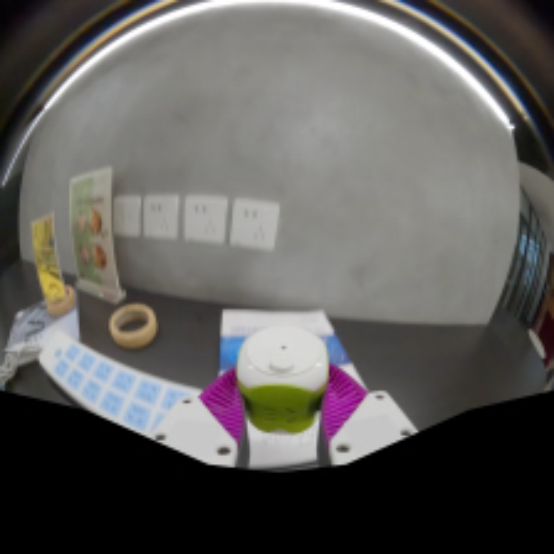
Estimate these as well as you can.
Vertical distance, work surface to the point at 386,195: 290 mm.
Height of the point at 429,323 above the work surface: 0 mm.
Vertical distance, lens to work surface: 277 mm.
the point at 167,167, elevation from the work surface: 291 mm.
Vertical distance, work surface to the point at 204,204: 217 mm.
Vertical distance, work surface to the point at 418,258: 174 mm.
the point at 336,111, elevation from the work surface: 440 mm.
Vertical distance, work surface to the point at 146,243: 124 mm.
